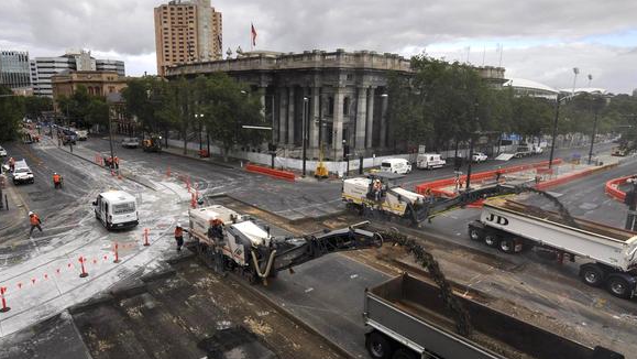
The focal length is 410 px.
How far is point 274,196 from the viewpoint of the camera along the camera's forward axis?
3366 centimetres

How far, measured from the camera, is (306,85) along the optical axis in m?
55.2

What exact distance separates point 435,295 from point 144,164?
45216 mm

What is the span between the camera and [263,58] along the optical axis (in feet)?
196

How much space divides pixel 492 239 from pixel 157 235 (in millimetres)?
18588

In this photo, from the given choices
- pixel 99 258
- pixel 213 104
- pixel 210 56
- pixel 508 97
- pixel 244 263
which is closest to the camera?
pixel 244 263

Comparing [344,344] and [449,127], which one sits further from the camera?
[449,127]

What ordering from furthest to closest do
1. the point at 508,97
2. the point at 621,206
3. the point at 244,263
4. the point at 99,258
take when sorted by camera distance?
the point at 508,97
the point at 621,206
the point at 99,258
the point at 244,263

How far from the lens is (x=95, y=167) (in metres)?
47.9

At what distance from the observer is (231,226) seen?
57.1 ft

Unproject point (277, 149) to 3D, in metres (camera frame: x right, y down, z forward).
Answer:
(-5.94, -4.42, 60.14)

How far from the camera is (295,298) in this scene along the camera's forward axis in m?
15.9

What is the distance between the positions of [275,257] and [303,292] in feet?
6.21

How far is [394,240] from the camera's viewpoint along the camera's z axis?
1399 cm

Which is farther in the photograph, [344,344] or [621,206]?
[621,206]

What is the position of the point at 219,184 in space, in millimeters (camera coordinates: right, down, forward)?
(-9296, 461, 38648)

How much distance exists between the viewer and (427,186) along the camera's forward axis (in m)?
36.3

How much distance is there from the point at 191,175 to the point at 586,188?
39.6 metres

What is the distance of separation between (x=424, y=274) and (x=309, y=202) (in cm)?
1457

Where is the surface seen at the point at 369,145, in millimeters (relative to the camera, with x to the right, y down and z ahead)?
(7173, -4764, 58507)

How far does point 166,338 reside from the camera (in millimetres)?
13144

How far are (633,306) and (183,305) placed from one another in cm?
1737

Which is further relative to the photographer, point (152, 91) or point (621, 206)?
point (152, 91)
